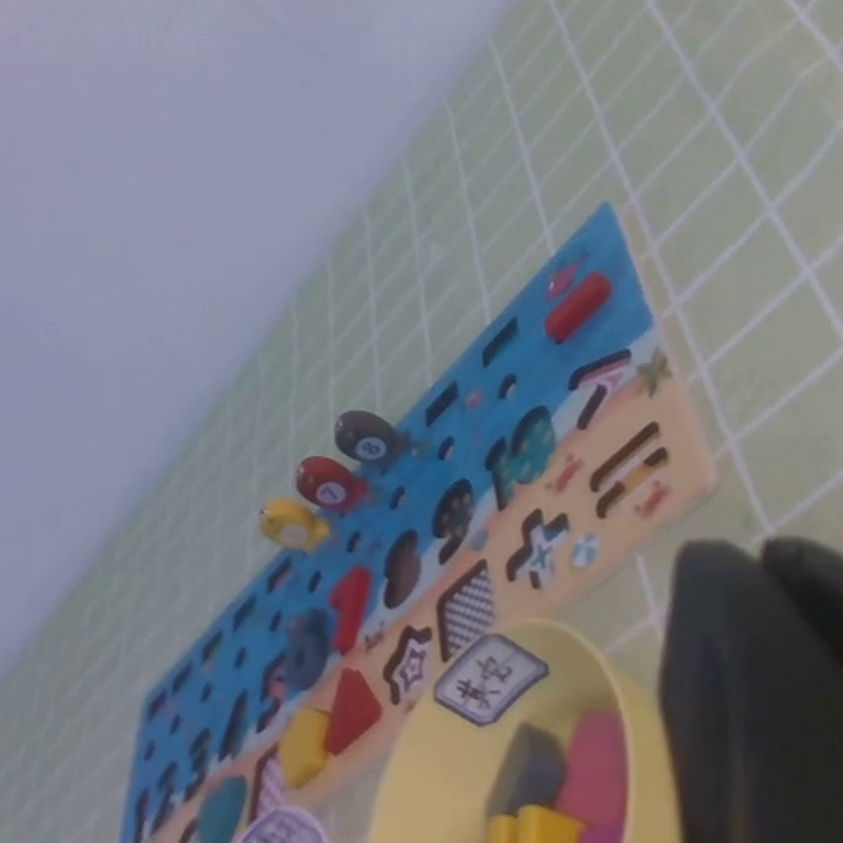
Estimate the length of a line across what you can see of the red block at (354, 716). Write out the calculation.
Physical size: about 3.0 cm
Edges: (347, 746), (364, 679)
Size in the image = sqrt((364 - 347)^2 + (746 - 679)^2) = 69 px
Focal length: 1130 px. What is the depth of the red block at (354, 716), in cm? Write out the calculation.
Distance = focal length * physical size / size in the image = 1130 * 3.0 / 69 = 49.1 cm
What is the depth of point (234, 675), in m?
0.646
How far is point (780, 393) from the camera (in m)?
0.361
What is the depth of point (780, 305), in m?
0.378
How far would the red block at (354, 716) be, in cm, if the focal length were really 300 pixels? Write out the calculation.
Distance = focal length * physical size / size in the image = 300 * 3.0 / 69 = 13.0 cm
